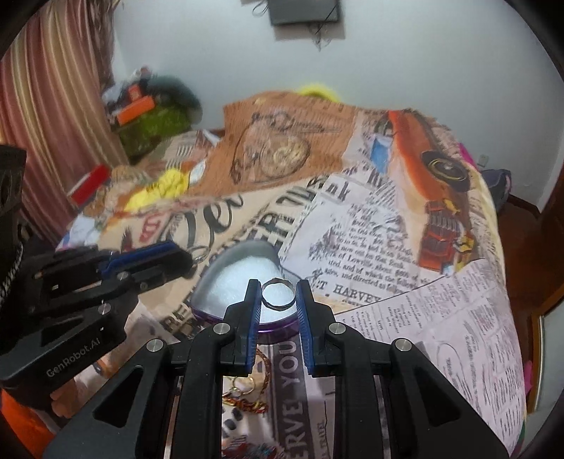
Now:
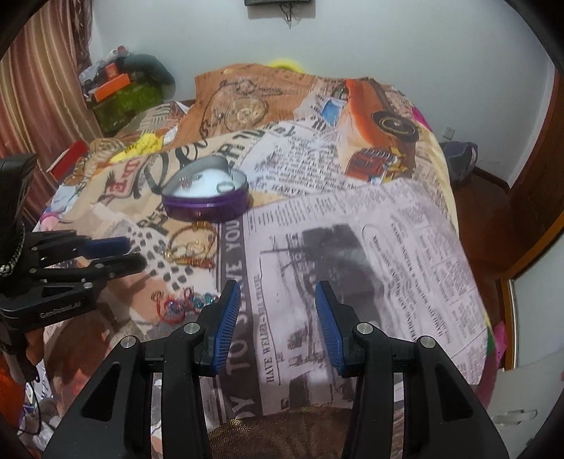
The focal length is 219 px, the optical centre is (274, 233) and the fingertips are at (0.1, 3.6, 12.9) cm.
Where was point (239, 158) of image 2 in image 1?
[288, 236]
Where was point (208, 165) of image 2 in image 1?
[250, 251]
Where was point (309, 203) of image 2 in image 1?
[381, 315]
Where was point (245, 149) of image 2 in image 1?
[294, 222]
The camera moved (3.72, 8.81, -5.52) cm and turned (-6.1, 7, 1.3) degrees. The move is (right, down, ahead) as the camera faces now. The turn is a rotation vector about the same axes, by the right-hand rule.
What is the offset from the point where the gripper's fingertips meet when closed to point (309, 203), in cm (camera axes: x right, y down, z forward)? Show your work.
In image 1: (381, 315)
Lens distortion: too large to triangulate
Depth ≈ 24.6 cm
Right of the camera = (x - centre x) · depth / focal length = (309 - 274) · 24.6 / 219 = 3.9 cm
Down from the camera = (y - centre y) · depth / focal length = (203 - 233) · 24.6 / 219 = -3.4 cm
Offset = (right, down, depth) - fingertips = (3.9, -3.4, 24.6) - (0.1, 3.6, 12.9) = (3.8, -7.0, 11.7) cm
Would closing now pinch that exact spot? no
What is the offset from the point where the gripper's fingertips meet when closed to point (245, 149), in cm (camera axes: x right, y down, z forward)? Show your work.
In image 1: (294, 222)
Lens distortion: too large to triangulate
Depth ≈ 31.6 cm
Right of the camera ≈ -4.5 cm
Down from the camera ≈ -12.9 cm
Offset = (right, down, depth) - fingertips = (-4.5, -12.9, 31.6) - (0.1, 3.6, 12.9) = (-4.6, -16.5, 18.7) cm
Would closing now pinch that exact spot? no
